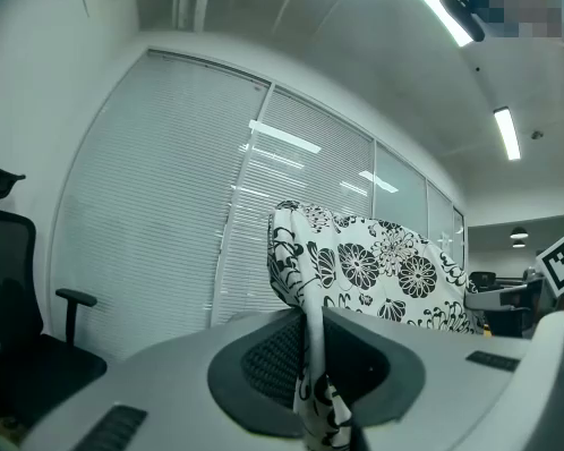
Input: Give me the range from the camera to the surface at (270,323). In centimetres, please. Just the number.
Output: 8.1
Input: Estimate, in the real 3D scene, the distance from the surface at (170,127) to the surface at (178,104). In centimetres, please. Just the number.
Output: 6.4
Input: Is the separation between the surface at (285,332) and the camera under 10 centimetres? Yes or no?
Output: yes
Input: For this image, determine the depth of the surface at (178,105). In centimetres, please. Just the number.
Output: 37.8
